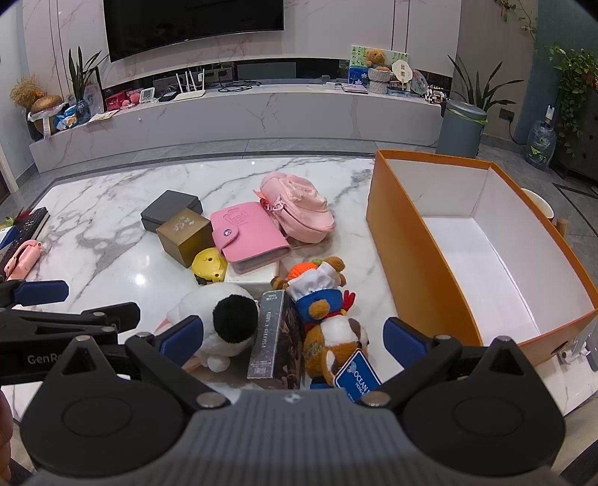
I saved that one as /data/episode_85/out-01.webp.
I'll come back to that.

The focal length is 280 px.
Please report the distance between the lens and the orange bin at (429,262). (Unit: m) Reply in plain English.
Looking through the camera, the orange bin at (429,262) is about 0.22 meters away.
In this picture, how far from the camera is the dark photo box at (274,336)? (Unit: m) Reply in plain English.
The estimated depth of the dark photo box at (274,336) from the camera is 0.21 meters.
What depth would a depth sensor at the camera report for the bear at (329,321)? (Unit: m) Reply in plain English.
The z-distance from the camera to the bear at (329,321) is 0.22 meters.
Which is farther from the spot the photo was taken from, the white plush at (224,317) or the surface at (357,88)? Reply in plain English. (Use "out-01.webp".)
Between the white plush at (224,317) and the surface at (357,88), the more distant from the lens is the surface at (357,88).
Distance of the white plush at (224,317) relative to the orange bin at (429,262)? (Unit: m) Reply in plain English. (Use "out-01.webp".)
The direct distance between the orange bin at (429,262) and the white plush at (224,317) works out to 0.17 meters.
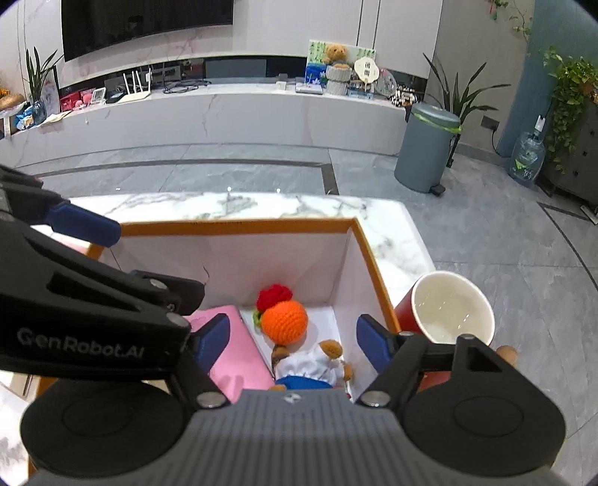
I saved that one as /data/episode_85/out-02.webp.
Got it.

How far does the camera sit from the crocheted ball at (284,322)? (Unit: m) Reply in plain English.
Relative to the camera, the crocheted ball at (284,322) sits at a depth of 0.23 meters.
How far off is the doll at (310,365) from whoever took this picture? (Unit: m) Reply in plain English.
Along the camera's viewing axis, the doll at (310,365) is 0.19 meters out.
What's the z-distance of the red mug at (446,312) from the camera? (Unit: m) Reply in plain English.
Along the camera's viewing axis, the red mug at (446,312) is 0.22 meters out.
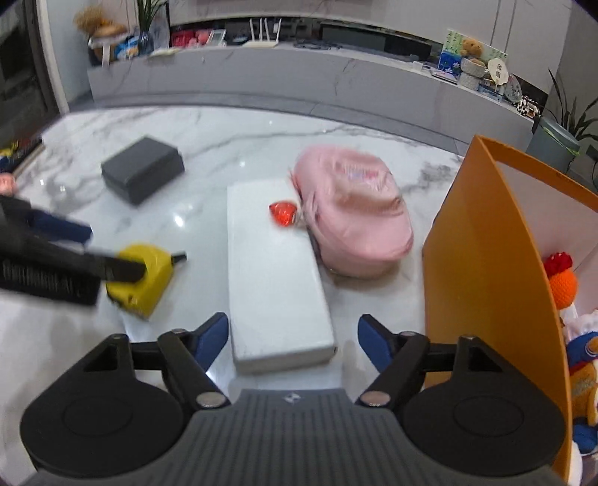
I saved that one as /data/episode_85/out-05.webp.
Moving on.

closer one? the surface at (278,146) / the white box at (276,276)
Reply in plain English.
Of the surface at (278,146) and the white box at (276,276), nearest the camera position is the white box at (276,276).
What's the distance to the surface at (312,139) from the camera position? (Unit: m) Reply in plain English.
The surface at (312,139) is at a depth of 0.34 meters.
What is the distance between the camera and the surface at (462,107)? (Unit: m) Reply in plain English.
The distance from the camera to the surface at (462,107) is 1.10 meters.
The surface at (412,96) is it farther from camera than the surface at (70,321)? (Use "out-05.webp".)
Yes
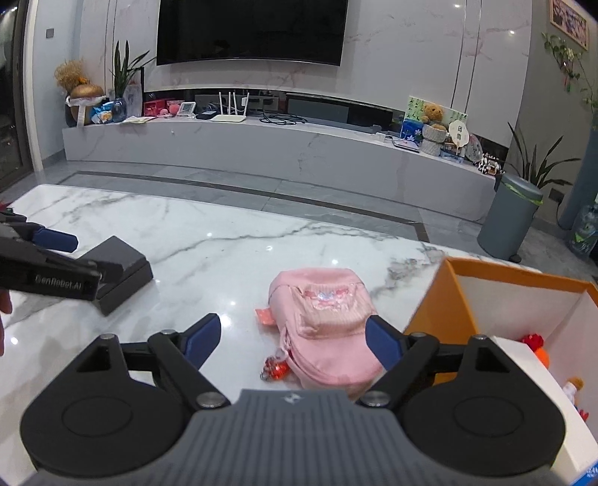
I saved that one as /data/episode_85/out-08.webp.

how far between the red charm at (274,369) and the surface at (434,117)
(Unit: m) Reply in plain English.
The red charm at (274,369) and the surface at (434,117) are 1.58 meters apart.
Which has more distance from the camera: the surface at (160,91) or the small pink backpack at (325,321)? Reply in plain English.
From the camera's viewpoint, the farther of the small pink backpack at (325,321) and the surface at (160,91) is the surface at (160,91).
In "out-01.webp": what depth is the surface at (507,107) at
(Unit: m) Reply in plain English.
The z-distance from the camera to the surface at (507,107) is 1.50 meters.
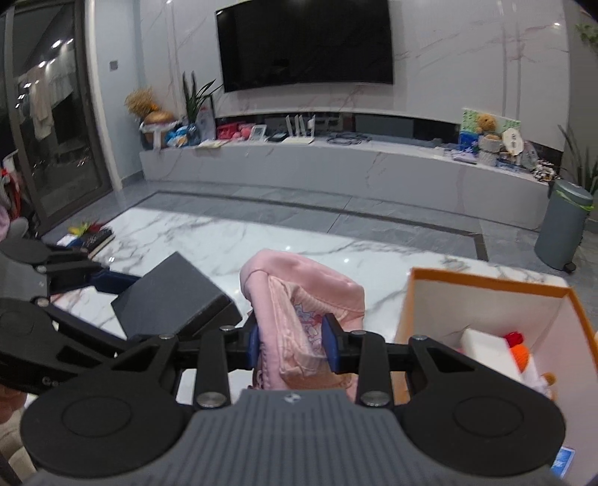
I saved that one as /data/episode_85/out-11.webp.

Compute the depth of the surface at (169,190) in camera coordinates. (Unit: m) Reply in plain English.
From the lens, the surface at (169,190) is about 2.04 meters away.
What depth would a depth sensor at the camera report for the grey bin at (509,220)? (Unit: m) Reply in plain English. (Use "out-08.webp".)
Relative to the camera, the grey bin at (509,220) sits at a depth of 1.01 meters.
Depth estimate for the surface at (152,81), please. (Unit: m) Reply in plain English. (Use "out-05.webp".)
Along the camera's viewing axis, the surface at (152,81) is 1.49 meters out.
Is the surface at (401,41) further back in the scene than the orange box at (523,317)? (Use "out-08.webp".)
Yes
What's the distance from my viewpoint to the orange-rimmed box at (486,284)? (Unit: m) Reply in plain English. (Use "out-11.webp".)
The photo places the orange-rimmed box at (486,284) at a depth of 0.23 meters.
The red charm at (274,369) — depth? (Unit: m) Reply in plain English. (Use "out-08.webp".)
The camera sees the red charm at (274,369) at a depth of 0.21 meters.
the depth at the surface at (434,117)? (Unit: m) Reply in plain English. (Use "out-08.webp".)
From the look of it, the surface at (434,117) is 1.28 meters from the camera.
